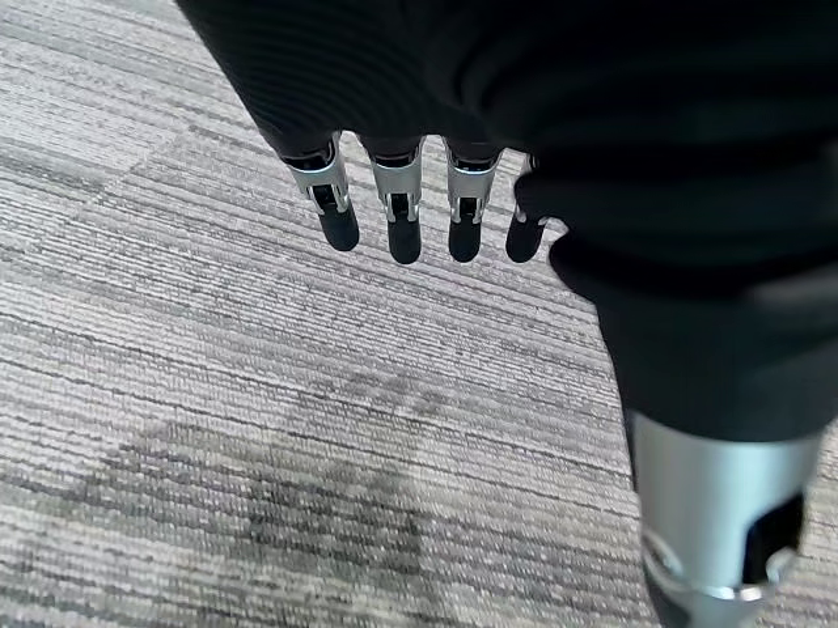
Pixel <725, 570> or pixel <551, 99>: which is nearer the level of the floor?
pixel <725, 570>
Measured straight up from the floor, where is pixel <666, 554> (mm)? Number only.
157
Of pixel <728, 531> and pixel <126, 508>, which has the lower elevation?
pixel <126, 508>
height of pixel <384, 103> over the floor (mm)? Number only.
194
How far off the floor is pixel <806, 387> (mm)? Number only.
195
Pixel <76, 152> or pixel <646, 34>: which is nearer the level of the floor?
pixel <76, 152>
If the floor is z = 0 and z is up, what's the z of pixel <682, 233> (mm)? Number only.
205
